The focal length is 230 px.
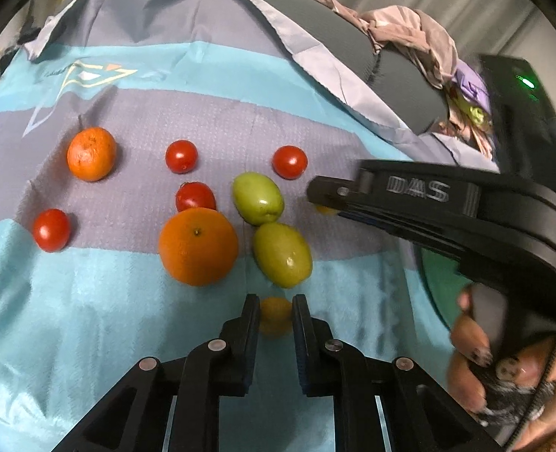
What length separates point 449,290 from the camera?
18.2 cm

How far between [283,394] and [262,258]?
0.282 feet

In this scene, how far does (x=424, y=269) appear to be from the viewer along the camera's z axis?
9.13 inches

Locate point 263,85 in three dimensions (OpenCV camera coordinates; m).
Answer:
(-0.023, -0.223, 0.319)

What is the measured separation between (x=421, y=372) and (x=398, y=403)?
0.014m

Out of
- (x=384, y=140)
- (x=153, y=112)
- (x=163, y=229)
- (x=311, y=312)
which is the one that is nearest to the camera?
(x=163, y=229)

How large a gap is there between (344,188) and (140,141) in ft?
0.578

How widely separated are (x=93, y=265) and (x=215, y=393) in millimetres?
117

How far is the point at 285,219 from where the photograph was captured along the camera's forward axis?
0.629 ft

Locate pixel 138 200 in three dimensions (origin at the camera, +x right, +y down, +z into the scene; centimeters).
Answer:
(-10.4, -2.0, 15.0)

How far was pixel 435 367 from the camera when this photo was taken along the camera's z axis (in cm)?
15.9

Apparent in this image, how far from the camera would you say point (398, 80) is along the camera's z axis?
16.77 inches

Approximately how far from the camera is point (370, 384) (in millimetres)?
54

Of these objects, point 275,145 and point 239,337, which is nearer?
point 239,337

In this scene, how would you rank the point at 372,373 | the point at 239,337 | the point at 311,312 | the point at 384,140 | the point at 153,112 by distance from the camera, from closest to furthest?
1. the point at 372,373
2. the point at 239,337
3. the point at 311,312
4. the point at 153,112
5. the point at 384,140

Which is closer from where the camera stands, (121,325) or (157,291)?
(121,325)

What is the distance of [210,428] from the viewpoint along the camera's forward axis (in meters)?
0.041

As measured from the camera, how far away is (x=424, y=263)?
0.220 meters

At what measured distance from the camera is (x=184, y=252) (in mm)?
110

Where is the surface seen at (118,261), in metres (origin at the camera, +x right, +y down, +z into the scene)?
(-0.102, 0.021, 0.122)

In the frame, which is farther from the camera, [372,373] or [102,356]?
[102,356]

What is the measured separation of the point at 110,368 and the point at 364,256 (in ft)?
0.642

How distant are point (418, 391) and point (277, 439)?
9.7cm
